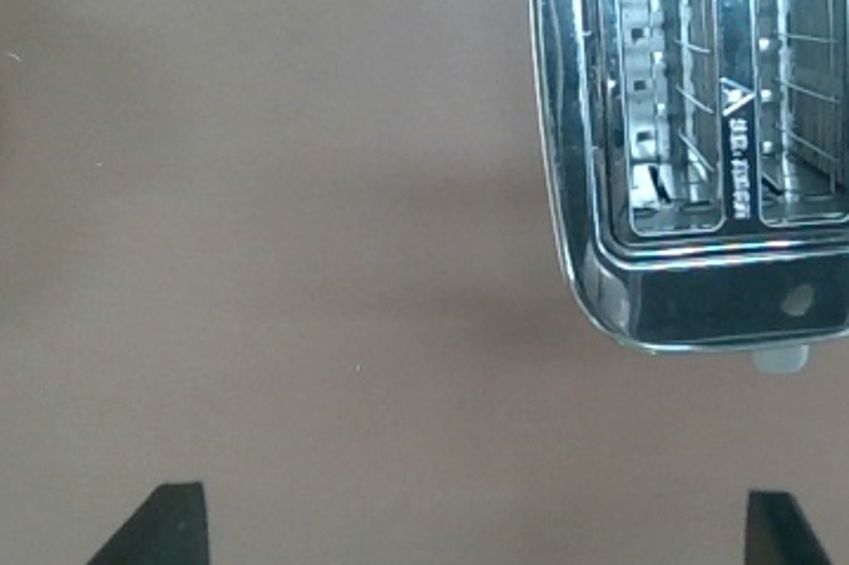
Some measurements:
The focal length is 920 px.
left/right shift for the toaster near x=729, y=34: right 8.8 cm
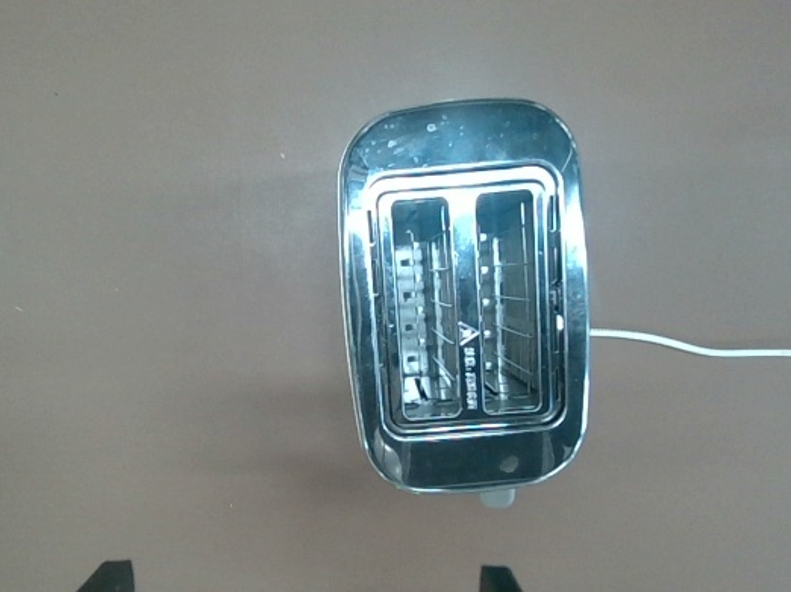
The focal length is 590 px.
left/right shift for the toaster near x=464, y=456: right 8.8 cm
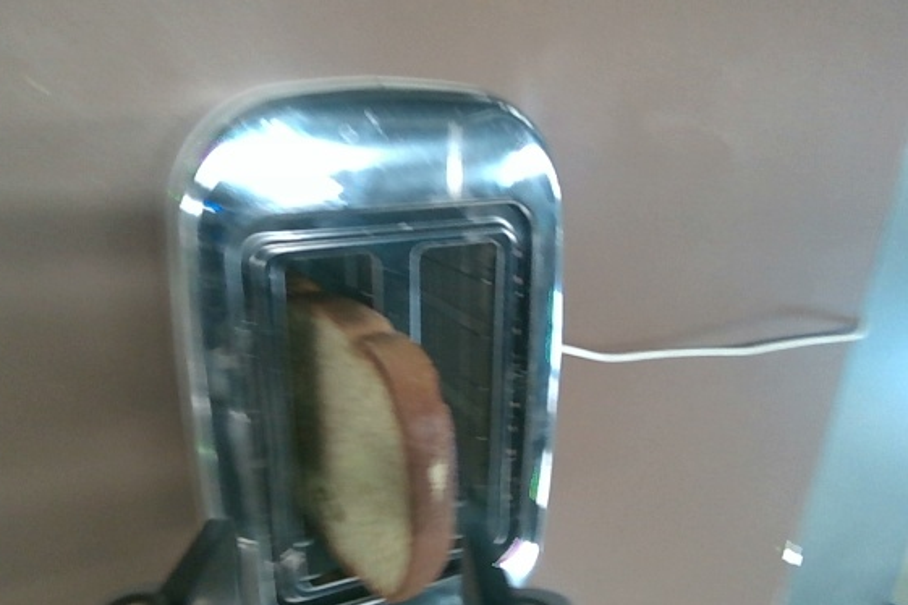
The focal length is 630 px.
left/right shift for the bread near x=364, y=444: right 0.1 cm
